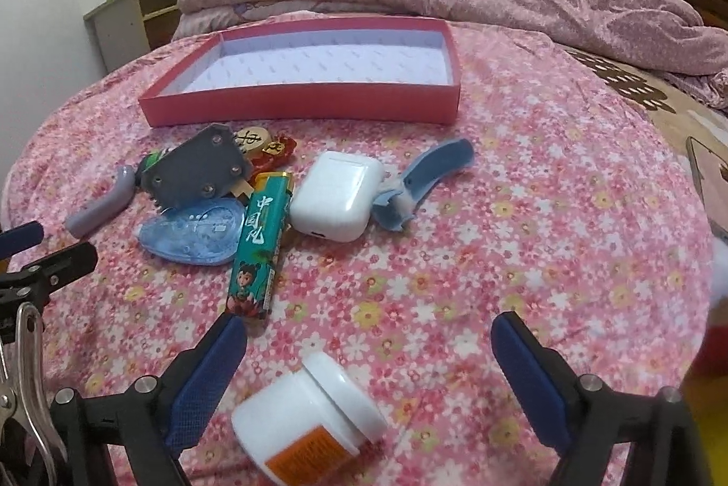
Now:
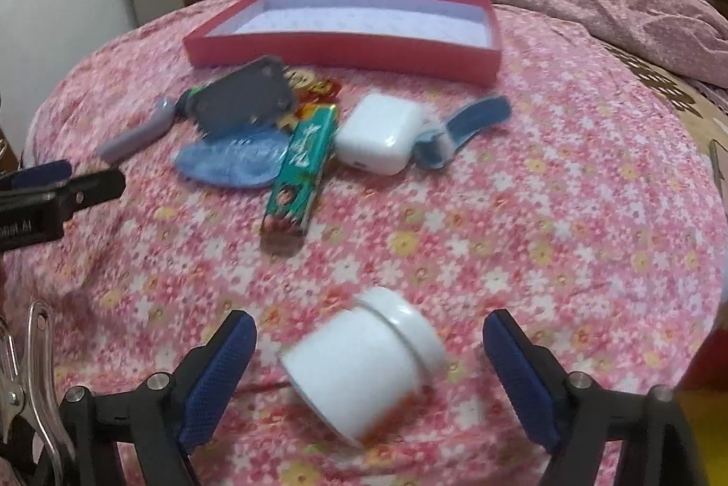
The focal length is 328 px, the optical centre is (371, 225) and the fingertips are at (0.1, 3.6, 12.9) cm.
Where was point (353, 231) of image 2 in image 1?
[316, 306]
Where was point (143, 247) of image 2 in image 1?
[118, 330]
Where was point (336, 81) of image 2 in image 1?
[291, 137]
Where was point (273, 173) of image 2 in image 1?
[232, 250]
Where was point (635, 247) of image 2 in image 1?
[613, 282]
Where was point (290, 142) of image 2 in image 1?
[245, 217]
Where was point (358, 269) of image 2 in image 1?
[323, 347]
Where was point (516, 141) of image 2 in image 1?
[481, 184]
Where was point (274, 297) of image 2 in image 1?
[245, 379]
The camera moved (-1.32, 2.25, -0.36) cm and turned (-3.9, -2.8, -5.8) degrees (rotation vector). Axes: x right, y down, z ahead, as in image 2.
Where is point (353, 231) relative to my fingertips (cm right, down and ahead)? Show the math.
Match in image 1: (316, 306)
Lens distortion: small
Corrected for the turn = (316, 306) rotated by (3.9, 2.8, 5.8) degrees = (326, 277)
Parallax in y = 277 − 231 = 46 px
Pixels from centre = 277 − 225 = 52 px
Depth = (focal length × move down − pixels from centre × move ahead) / parallax = (328 × 2.25 − 52 × (-0.36)) / 46 = (738 − (-18.72)) / 46 = 756.72 / 46 = 16.5 cm
Right of the camera = (x − centre x) × depth / focal length = (353 − 371) × 16.5 / 328 = -0.9 cm
Down from the camera = (y − centre y) × depth / focal length = (231 − 225) × 16.5 / 328 = 0.3 cm
From the fingertips = (right, down, depth) − fingertips = (-0.9, 0.3, 16.5) − (0.1, 3.6, 12.9) = (-1.0, -3.3, 3.6) cm
If I closed now, would that point be between the fingertips? no
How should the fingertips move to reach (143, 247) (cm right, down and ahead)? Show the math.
Match in image 1: (118, 330)
Lens distortion: too large to triangulate
Depth ≈ 14.9 cm
Right of the camera ≈ -12.6 cm
Down from the camera ≈ 1.2 cm
From the fingertips = (right, down, depth) − fingertips = (-12.6, 1.2, 14.9) − (0.1, 3.6, 12.9) = (-12.7, -2.4, 2.0) cm
If I closed now, would that point be between the fingertips? no
